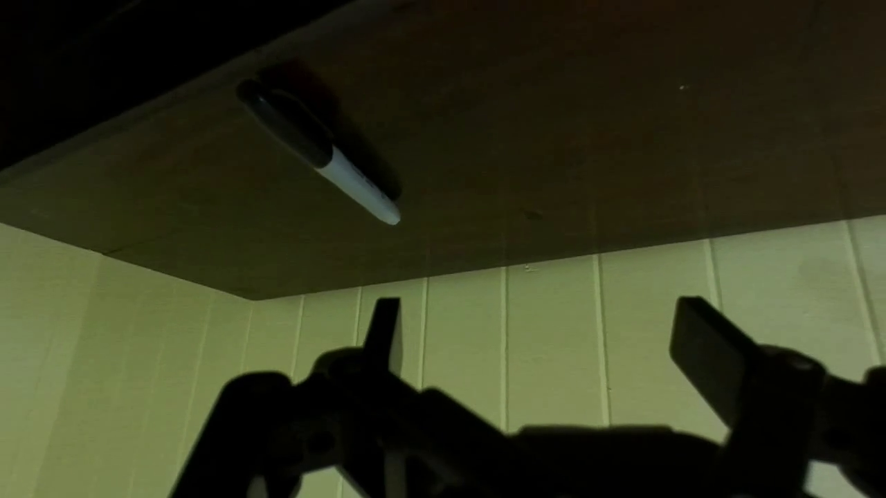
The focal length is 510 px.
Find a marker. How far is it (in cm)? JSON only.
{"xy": [278, 111], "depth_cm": 21.4}
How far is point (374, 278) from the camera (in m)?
0.485
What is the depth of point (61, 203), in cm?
34.8
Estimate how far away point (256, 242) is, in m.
0.404
